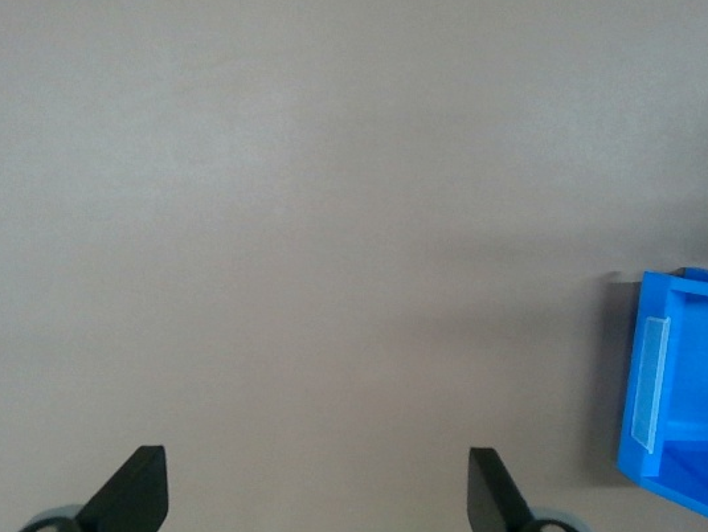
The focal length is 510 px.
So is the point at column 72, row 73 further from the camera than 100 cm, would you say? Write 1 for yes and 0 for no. 0
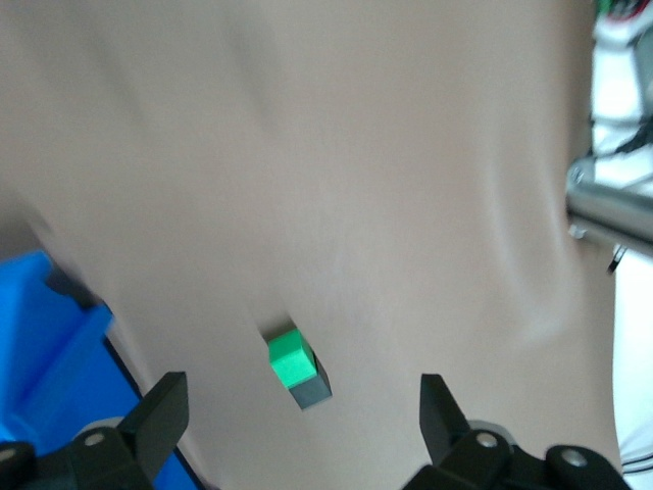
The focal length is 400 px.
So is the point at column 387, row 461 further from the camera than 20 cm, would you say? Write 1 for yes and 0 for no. 1
